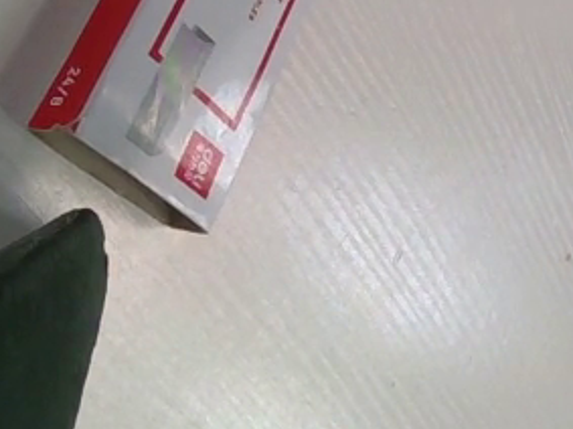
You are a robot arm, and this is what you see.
1. Tell me which of the spot at pixel (122, 322) and the spot at pixel (383, 114) sits nearer to the lens.
The spot at pixel (122, 322)
2. Tell me which of the spot at pixel (405, 247) and the spot at pixel (108, 221) sits nearer to the lens.
The spot at pixel (108, 221)
3. Tell me which of the spot at pixel (490, 231) and the spot at pixel (25, 152) sits nearer to the lens.
The spot at pixel (25, 152)
4. How far off is the spot at pixel (490, 231) from the spot at pixel (405, 247)?
About 5.0 cm
5. depth of the spot at pixel (223, 187)
About 17.3 cm
6. Please estimate how far the spot at pixel (223, 187) lies from the spot at pixel (122, 322).
About 3.2 cm
